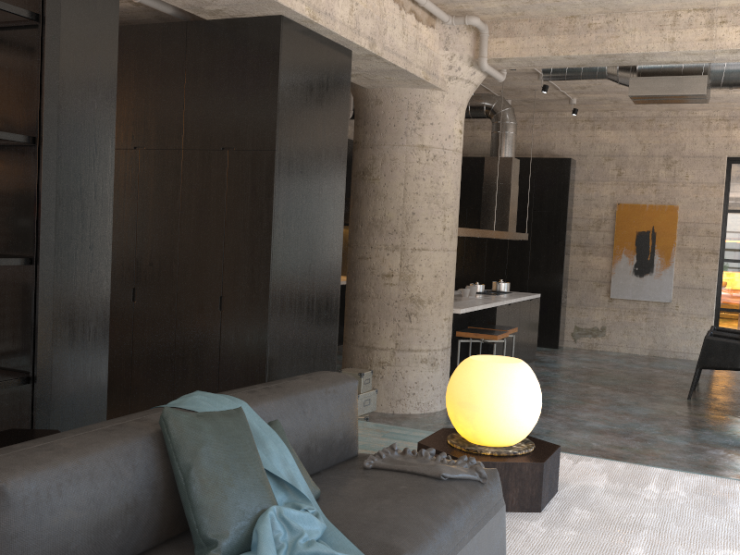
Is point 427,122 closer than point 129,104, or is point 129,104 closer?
point 129,104

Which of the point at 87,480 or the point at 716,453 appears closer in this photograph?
the point at 87,480

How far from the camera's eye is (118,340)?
19.1 feet

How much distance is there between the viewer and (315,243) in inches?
228

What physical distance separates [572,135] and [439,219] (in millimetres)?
6296

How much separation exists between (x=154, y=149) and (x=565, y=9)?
3.67 m

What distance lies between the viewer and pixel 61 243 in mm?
3615

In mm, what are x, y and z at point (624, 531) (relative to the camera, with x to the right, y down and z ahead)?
(1093, 1088, 3481)

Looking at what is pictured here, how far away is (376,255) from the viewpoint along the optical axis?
769cm

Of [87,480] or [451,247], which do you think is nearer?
[87,480]

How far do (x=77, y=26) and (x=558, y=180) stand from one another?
1020 centimetres

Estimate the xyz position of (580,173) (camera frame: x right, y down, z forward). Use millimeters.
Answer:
(3383, -1672, 13133)

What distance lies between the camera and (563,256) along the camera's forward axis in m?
12.9

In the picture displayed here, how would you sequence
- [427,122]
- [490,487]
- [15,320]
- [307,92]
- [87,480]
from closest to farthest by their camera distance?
[87,480]
[490,487]
[15,320]
[307,92]
[427,122]

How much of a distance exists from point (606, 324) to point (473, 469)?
1062 centimetres

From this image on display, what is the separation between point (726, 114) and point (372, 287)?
24.3 feet

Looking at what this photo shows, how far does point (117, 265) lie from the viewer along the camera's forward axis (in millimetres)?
5808

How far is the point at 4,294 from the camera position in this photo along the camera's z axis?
3.72m

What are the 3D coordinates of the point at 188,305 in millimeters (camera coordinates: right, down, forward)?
(-1225, 191, 5558)

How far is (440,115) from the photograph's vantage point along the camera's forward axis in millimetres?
7622

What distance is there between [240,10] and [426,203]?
2981 millimetres

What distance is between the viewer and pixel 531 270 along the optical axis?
43.0 feet

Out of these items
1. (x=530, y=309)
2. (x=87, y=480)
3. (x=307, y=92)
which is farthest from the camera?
(x=530, y=309)
